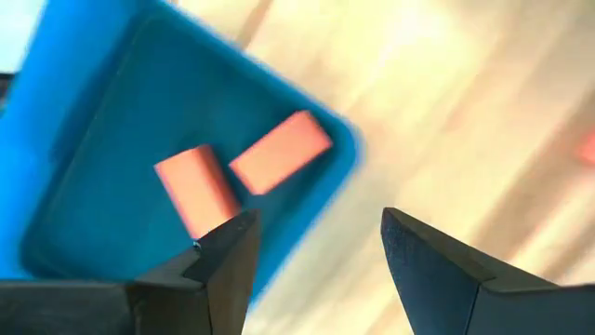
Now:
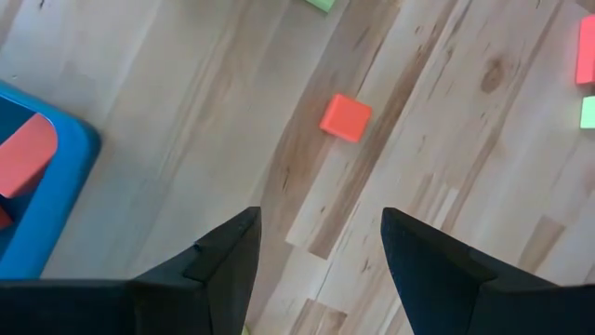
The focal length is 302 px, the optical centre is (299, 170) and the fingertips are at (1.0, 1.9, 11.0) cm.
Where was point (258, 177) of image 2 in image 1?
[492, 201]
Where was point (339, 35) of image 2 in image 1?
out of view
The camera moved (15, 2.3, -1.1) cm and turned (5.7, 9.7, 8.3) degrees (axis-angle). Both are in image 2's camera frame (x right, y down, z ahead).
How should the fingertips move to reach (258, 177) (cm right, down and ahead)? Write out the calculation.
Same point in image 1: (492, 201)
Lens distortion: small
Without the rotation = (492, 201) rotated by (-5.7, -9.7, -8.3) degrees = (432, 205)
Parallax in x = 432 - 258 = 174 px
Pixels from centre = 432 - 299 = 133 px
Depth = (focal length * move right - pixels from centre * move ahead) / parallax = (302 * 15 - 133 * (-1.1)) / 174 = (4530 - (-146.3)) / 174 = 4676.3 / 174 = 26.9 cm
Right of the camera = (x - centre x) * depth / focal length = (258 - 299) * 26.9 / 302 = -3.7 cm
Down from the camera = (y - centre y) * depth / focal length = (177 - 170) * 26.9 / 302 = 0.6 cm
From the fingertips = (right, down, depth) - fingertips = (-3.7, 0.6, 26.9) - (1.0, 1.9, 11.0) = (-4.7, -1.3, 15.9) cm
Would the fingertips close on that exact spot? no
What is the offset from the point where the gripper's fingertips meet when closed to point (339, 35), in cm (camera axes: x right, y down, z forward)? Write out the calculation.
Same point in image 1: out of view, so can't triangulate
Depth ~ 26.2 cm
Right of the camera = (x - centre x) * depth / focal length = (339 - 299) * 26.2 / 302 = 3.5 cm
Down from the camera = (y - centre y) * depth / focal length = (35 - 170) * 26.2 / 302 = -11.7 cm
From the fingertips = (right, down, depth) - fingertips = (3.5, -11.7, 26.2) - (1.0, 1.9, 11.0) = (2.5, -13.6, 15.2) cm
Would the fingertips close on that exact spot? no
